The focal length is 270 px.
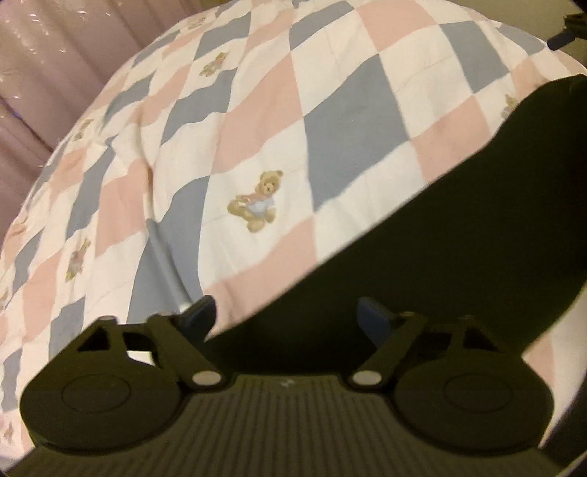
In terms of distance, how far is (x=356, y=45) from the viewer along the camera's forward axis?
309 mm

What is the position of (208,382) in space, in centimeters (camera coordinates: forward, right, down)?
(6.0, -2.0, 3.6)

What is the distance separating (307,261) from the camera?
0.244 metres

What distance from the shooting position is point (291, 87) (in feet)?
1.115

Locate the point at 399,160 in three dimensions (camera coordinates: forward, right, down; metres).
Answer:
(0.261, 0.115, -0.082)

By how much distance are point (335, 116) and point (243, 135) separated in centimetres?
11.9

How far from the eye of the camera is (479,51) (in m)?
0.288

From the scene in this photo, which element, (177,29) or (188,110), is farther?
(177,29)

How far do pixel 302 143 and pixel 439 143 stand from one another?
0.519ft

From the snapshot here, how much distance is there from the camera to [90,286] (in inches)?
11.71

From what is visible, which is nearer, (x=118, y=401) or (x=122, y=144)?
(x=118, y=401)

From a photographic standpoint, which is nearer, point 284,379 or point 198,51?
point 284,379

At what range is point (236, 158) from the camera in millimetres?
319

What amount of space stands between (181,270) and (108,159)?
0.985ft

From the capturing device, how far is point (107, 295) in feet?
0.919

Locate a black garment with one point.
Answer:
(458, 228)

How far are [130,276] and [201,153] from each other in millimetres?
181

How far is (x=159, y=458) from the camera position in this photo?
0.034m
